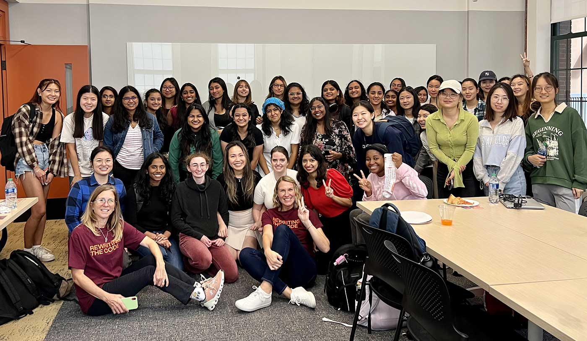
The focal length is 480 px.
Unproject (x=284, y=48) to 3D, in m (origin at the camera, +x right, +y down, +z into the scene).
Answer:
(-0.13, -1.69, 6.68)

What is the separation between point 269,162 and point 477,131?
6.10 feet

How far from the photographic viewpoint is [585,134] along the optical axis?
12.0 feet

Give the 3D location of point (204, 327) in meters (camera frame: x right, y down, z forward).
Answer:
(-0.53, 0.95, 2.90)

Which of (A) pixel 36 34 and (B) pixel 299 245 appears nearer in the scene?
(B) pixel 299 245

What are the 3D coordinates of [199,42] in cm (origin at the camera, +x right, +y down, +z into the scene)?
(-127, -174, 652)

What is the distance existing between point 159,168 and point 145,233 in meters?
0.53

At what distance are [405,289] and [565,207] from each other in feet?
7.86

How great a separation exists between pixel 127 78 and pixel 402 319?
5.29 meters

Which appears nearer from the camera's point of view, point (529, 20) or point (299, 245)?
point (299, 245)

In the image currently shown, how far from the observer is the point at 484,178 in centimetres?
385

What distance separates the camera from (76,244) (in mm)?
2916

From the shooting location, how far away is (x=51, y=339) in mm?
2777

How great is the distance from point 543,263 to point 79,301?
2.64 meters

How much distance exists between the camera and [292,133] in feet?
14.7

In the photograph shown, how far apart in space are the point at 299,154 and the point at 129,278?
1.62m

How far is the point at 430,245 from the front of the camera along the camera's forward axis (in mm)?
2268

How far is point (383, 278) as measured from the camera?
2.28m

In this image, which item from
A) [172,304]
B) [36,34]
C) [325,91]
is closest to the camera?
[172,304]

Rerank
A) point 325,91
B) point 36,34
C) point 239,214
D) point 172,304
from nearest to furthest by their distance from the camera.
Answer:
point 172,304
point 239,214
point 325,91
point 36,34

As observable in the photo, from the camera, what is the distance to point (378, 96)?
5020 mm

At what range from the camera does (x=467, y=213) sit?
295 cm

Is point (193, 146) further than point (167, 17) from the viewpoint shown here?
No
